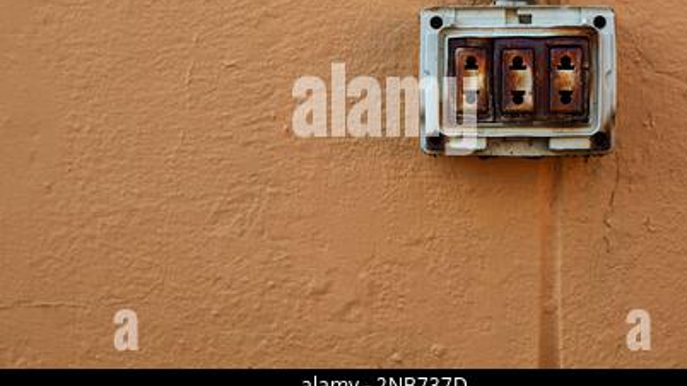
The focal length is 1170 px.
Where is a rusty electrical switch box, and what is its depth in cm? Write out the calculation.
Pixel: (518, 81)
Endpoints: (422, 79), (614, 81)
Span in pixels = √((614 − 422)² + (81 − 79)²) = 192 px
True span ≈ 12.3 cm
Distance from the camera = focal length × true span / span in pixels = 1170 × 12.3 / 192 = 75.0 cm
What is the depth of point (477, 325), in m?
0.792
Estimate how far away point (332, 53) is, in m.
0.799
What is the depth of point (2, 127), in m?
0.805
